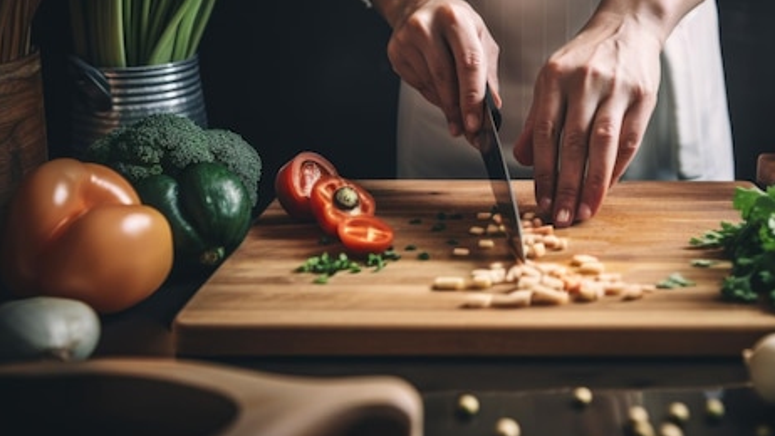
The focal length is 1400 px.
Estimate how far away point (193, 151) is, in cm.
115.0
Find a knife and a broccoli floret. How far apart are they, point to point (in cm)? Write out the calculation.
Knife: at (500, 175), depth ≈ 114.0 cm
Broccoli floret: at (175, 150), depth ≈ 114.7 cm
Offset across the image ≈ 26.7 cm
Depth offset = 114.7 - 114.0 = 0.7 cm
Distance = √(offset across the image² + depth offset²) = √(26.7² + 0.7²) = 26.7 cm
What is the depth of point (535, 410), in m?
0.915
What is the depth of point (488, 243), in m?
1.136
